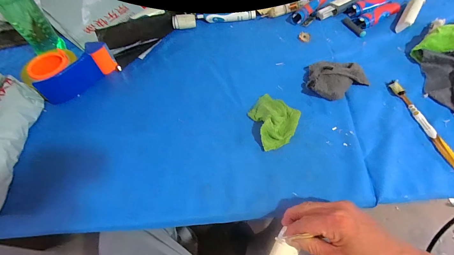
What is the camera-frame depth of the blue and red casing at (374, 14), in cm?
57.0
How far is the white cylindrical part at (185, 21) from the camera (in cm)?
59.5
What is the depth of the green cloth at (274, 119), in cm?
42.9
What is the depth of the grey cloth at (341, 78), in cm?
46.6
